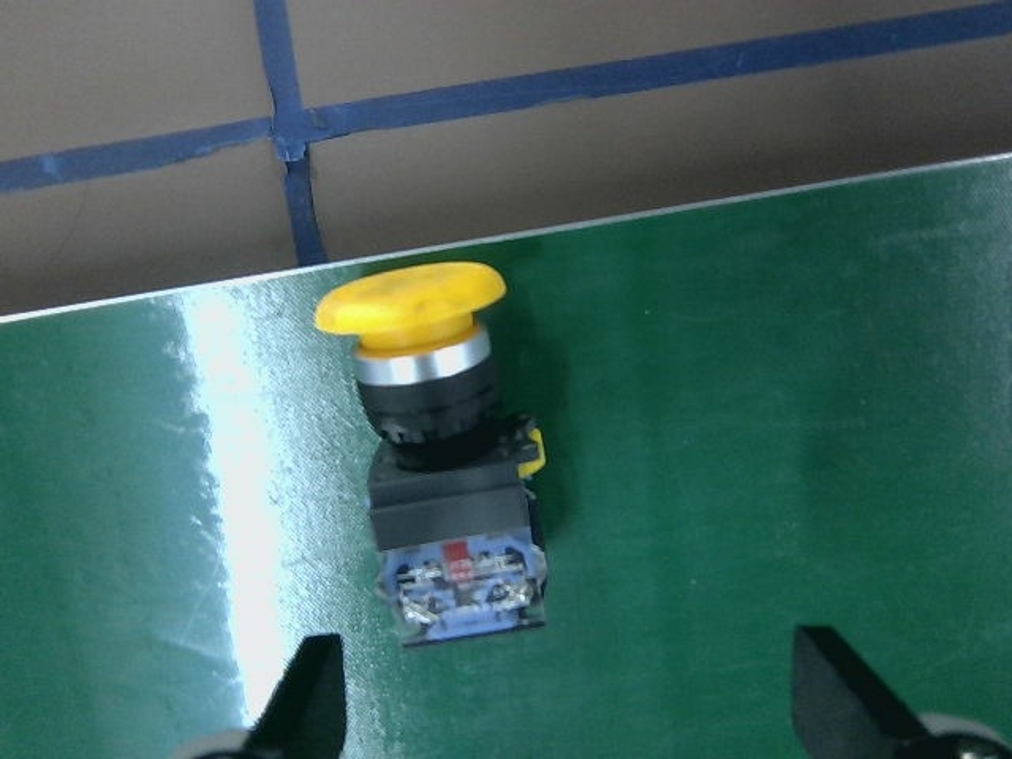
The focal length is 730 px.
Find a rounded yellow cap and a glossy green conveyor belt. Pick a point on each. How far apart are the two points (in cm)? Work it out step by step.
Rounded yellow cap: pixel (413, 309), depth ≈ 14.6 cm
Glossy green conveyor belt: pixel (764, 383), depth ≈ 17.5 cm
Offset in the image plane ≈ 8.1 cm
Depth offset = 17.5 - 14.6 = 2.9 cm
Straight-line distance = √(offset in the image plane² + depth offset²) = √(8.1² + 2.9²) = 8.6 cm
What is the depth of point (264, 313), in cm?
17.3
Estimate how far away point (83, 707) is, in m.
0.189
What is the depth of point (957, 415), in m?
0.177
